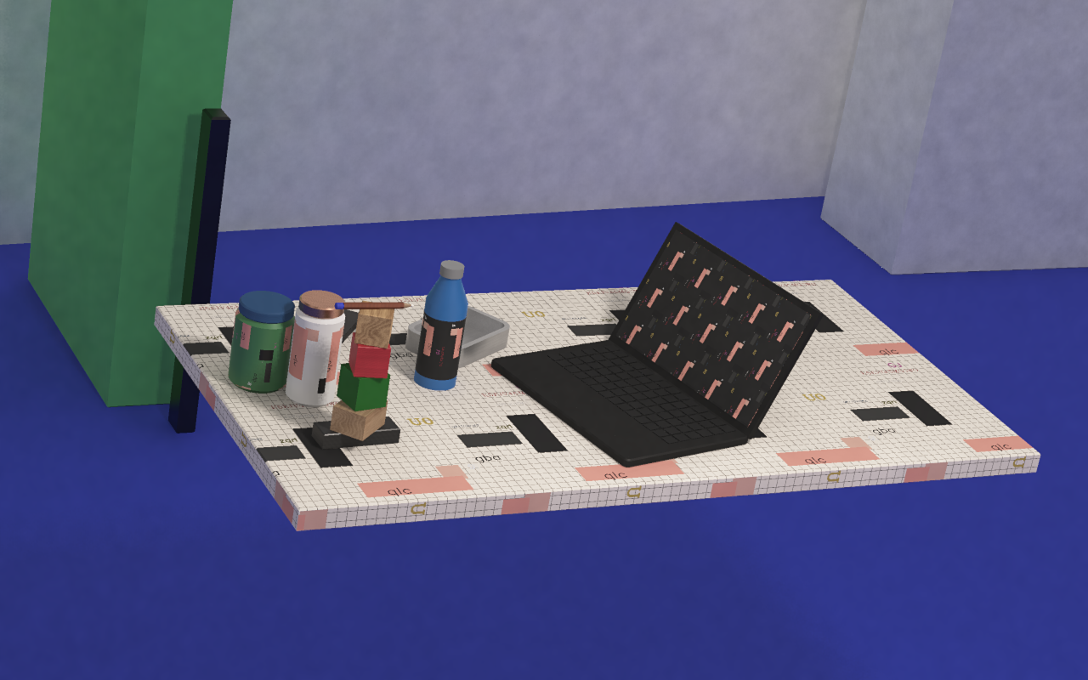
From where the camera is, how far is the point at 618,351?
11.772 feet

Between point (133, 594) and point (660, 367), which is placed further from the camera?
point (133, 594)

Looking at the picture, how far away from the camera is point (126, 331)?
507.8 centimetres

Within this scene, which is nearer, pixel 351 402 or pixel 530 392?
pixel 351 402

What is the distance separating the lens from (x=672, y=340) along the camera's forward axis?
3544 mm

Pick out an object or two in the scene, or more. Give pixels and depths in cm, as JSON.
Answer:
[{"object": "pencil", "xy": [372, 305], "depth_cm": 317.8}]

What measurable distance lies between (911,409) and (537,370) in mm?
517

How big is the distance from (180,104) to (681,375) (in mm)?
1707

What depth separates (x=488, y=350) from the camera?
139.22 inches

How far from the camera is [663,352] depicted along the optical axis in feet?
11.644

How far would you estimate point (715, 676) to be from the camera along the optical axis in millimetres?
4583

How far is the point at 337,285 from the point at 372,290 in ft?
0.258

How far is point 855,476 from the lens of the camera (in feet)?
11.204

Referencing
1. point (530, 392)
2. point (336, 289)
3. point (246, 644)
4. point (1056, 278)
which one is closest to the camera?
point (530, 392)

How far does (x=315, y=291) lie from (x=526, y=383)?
32.2 cm

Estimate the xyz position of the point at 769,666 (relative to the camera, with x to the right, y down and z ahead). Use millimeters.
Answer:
(392, 568, 4641)

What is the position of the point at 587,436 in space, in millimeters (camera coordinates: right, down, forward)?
(55, 121, 3355)

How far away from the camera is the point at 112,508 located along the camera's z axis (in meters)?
4.783
